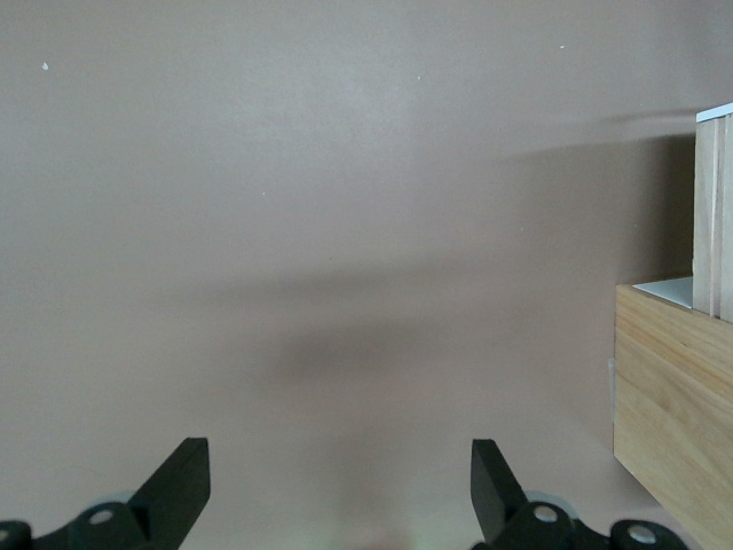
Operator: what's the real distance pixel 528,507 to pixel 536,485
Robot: 614 mm
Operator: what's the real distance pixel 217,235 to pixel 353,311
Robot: 189 mm
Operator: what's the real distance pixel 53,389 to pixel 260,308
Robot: 288 mm
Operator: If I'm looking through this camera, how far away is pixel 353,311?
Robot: 560 mm
